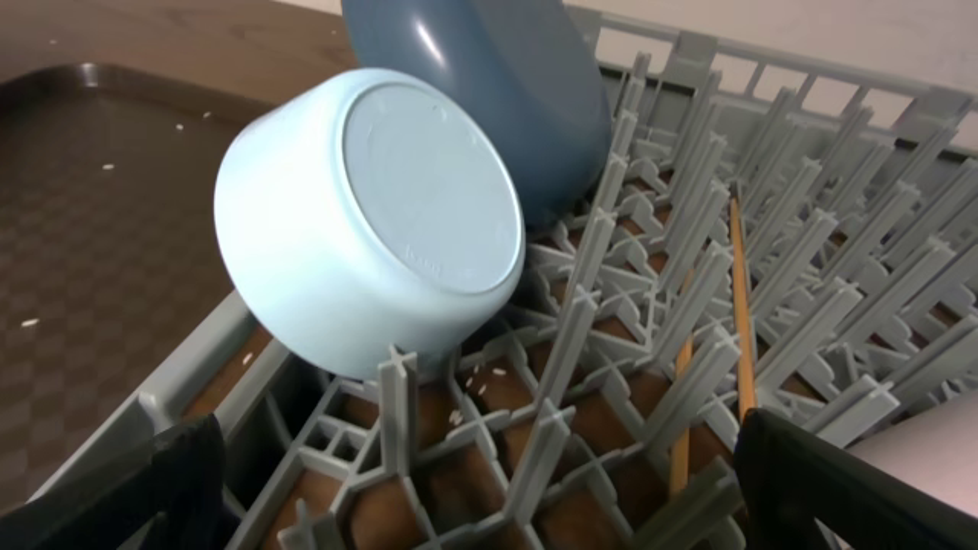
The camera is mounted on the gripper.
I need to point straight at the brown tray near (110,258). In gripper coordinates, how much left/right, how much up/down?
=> 22.1 centimeters to the left, 4.2 centimeters down
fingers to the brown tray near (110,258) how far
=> roughly 29.7 centimeters
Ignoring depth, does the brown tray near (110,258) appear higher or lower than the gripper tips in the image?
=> higher
